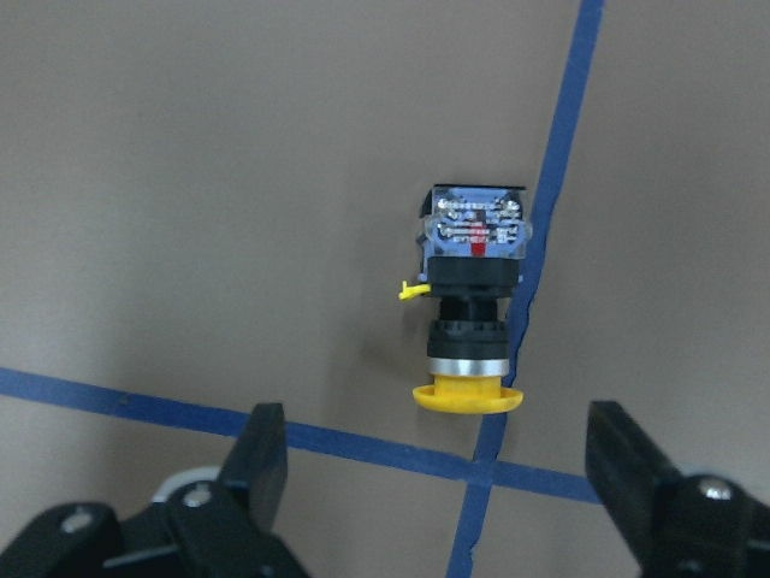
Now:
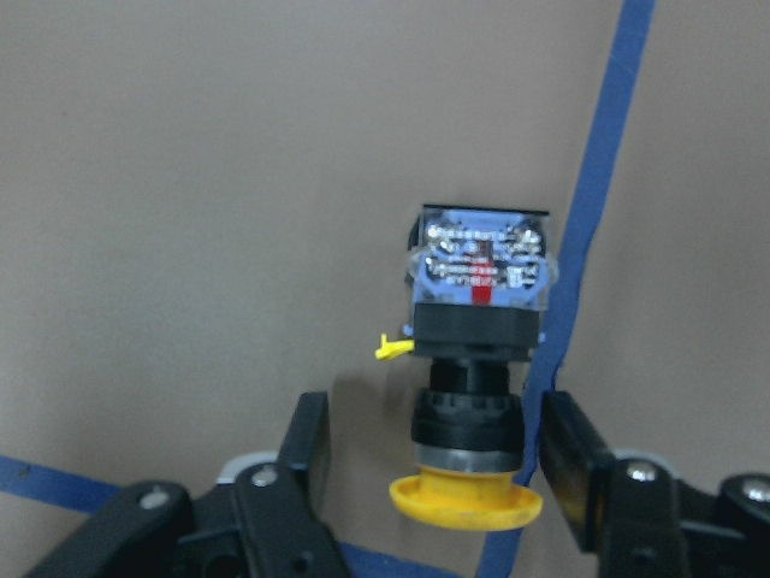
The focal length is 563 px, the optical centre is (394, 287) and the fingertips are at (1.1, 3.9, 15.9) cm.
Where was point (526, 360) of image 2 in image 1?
[509, 296]
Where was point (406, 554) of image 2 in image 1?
[421, 443]
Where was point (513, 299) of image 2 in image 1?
[500, 251]
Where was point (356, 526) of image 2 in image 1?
[384, 425]
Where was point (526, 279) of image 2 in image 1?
[509, 237]
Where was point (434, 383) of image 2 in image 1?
[443, 314]
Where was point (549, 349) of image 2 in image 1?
[524, 287]
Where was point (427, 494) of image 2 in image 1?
[442, 392]
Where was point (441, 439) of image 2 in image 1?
[451, 353]
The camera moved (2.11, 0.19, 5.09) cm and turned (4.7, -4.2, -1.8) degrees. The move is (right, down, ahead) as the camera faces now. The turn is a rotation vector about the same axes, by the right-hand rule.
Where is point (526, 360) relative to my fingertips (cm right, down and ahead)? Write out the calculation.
Match in image 1: (509, 296)
Lens distortion: small
Corrected for the turn = (509, 296) rotated by (-4.7, 4.2, 1.8) degrees = (552, 347)
Disparity in x = 552 - 526 = 26 px
Pixels from centre = 552 - 394 = 158 px
Depth = (focal length × move right - pixels from centre × move ahead) / disparity = (563 × 2.11 - 158 × 5.09) / 26 = (1187.93 - 804.22) / 26 = 383.71 / 26 = 14.8 cm
Right of the camera = (x - centre x) × depth / focal length = (526 - 394) × 14.8 / 563 = 3.5 cm
Down from the camera = (y - centre y) × depth / focal length = (360 - 287) × 14.8 / 563 = 1.9 cm
Offset = (right, down, depth) - fingertips = (3.5, 1.9, 14.8) - (1.1, 3.9, 15.9) = (2.4, -2.0, -1.1) cm
Between the fingers? no
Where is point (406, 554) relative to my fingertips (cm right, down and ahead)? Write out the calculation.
Match in image 1: (421, 443)
Lens distortion: small
Corrected for the turn = (421, 443) rotated by (-4.7, 4.2, 1.8) degrees = (458, 497)
Disparity in y = 497 - 554 = -57 px
Pixels from centre = 497 - 287 = 210 px
Depth = (focal length × move down - pixels from centre × move ahead) / disparity = (563 × 0.19 - 210 × 5.09) / (-57) = (106.97 - 1068.9) / (-57) = -961.93 / (-57) = 16.9 cm
Right of the camera = (x - centre x) × depth / focal length = (406 - 394) × 16.9 / 563 = 0.4 cm
Down from the camera = (y - centre y) × depth / focal length = (554 - 287) × 16.9 / 563 = 8.0 cm
Offset = (right, down, depth) - fingertips = (0.4, 8.0, 16.9) - (1.1, 3.9, 15.9) = (-0.7, 4.1, 1.0) cm
Between the fingers? no
